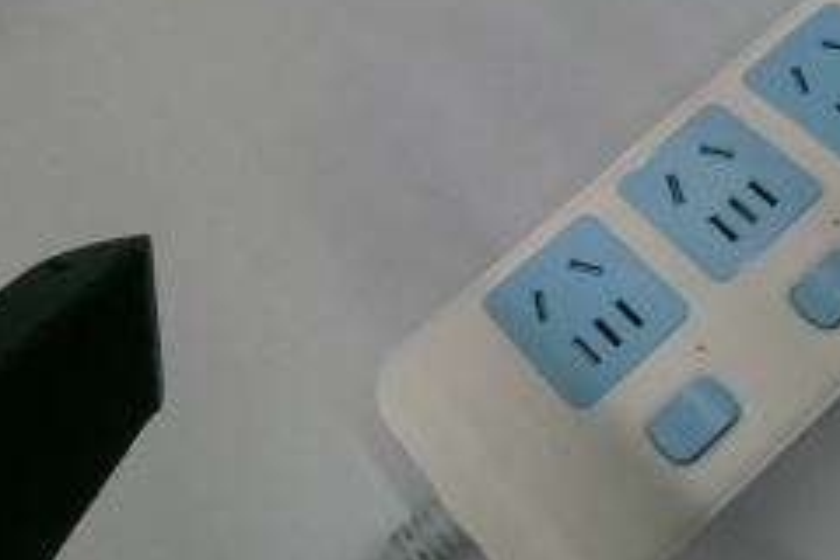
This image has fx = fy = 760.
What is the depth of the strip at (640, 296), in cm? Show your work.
Real size ≈ 6.8 cm
Endpoints: (559, 212), (784, 446)
Size in pixels = √((784 − 559)² + (446 − 212)²) = 325 px
Depth = focal length × real size ÷ size in pixels = 760 × 6.8 ÷ 325 = 15.9 cm
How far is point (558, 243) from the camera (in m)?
0.177
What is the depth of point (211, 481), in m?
0.200
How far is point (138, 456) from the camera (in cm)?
20.7
